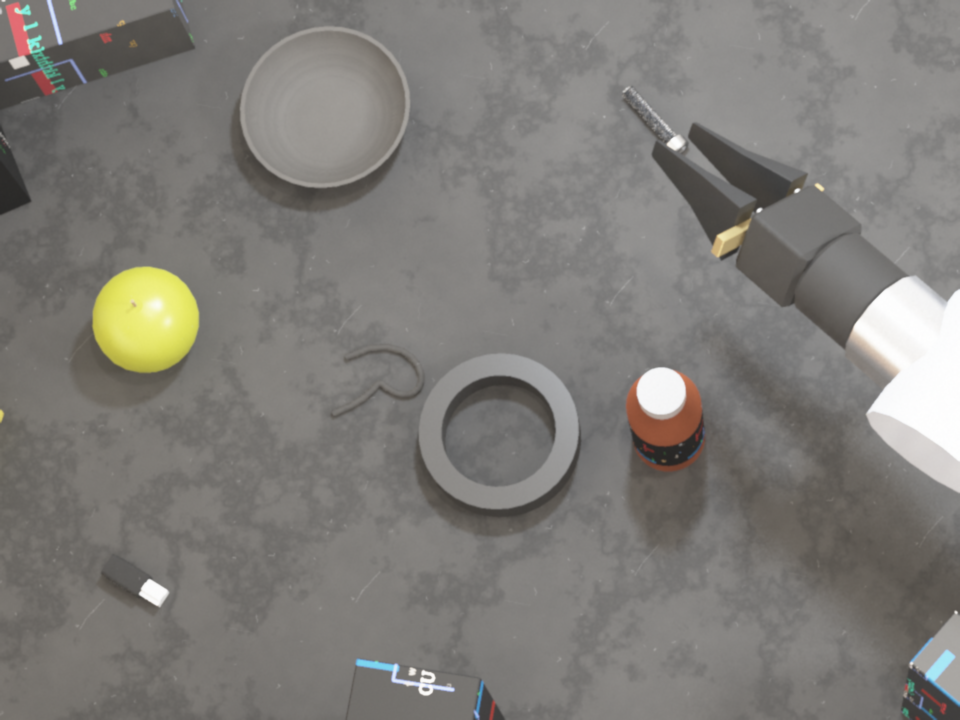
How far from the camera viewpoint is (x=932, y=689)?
1783 mm

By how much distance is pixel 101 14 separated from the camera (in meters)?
2.046

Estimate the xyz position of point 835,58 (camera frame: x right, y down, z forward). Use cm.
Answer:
(24.3, -20.6, 206.3)

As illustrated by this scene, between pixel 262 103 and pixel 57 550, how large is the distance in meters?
0.337

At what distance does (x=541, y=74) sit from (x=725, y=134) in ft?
0.442

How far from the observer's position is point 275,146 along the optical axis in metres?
2.076

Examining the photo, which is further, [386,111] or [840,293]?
[386,111]

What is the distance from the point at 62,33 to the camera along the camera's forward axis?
6.710 feet

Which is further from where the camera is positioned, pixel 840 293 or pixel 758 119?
pixel 758 119

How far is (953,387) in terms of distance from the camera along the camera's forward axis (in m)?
1.699

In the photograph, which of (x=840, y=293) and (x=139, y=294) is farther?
(x=139, y=294)

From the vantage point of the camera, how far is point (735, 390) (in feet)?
6.581

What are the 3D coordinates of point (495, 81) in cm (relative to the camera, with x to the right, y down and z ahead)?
(1.1, -19.2, 208.4)

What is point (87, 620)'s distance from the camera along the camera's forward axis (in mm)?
2009

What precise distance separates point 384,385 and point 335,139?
18.1 centimetres

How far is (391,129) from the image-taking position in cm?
206.7

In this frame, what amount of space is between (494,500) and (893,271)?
35.1 cm
